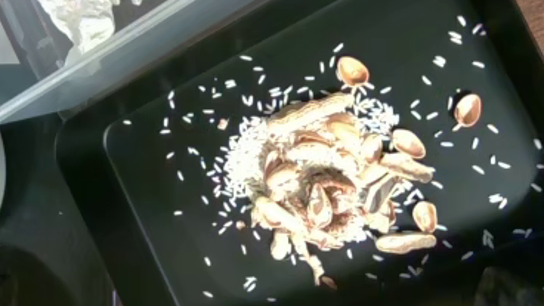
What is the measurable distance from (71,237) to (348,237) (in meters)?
0.202

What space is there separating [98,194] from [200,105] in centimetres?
9.3

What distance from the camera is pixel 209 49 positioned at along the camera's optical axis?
0.294m

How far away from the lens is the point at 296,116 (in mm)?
295

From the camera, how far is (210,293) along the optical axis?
333mm

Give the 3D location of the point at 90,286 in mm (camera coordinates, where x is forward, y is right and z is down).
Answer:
(354, -134, 98)

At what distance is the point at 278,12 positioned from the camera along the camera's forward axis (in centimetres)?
28.1

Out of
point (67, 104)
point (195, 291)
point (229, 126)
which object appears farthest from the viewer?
point (195, 291)

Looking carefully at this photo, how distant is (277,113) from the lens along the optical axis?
0.987 ft

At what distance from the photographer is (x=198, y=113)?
0.314m

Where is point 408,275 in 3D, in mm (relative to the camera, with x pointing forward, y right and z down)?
(297, 81, 72)

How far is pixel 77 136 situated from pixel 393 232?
8.25 inches

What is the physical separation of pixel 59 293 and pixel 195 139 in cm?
16.6

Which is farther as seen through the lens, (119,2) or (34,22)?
(34,22)

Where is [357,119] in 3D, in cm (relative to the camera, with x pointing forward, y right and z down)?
(28.8, 5.0, -2.1)

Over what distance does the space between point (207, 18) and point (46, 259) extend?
0.234 meters

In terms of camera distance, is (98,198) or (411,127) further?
(98,198)

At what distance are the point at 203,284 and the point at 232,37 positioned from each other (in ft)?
0.550

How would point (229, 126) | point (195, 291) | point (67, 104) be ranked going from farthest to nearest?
point (195, 291) > point (229, 126) > point (67, 104)

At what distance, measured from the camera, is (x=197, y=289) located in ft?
1.100

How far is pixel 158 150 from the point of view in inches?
12.82

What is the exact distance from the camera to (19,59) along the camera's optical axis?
317 mm

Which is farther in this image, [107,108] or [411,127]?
[107,108]
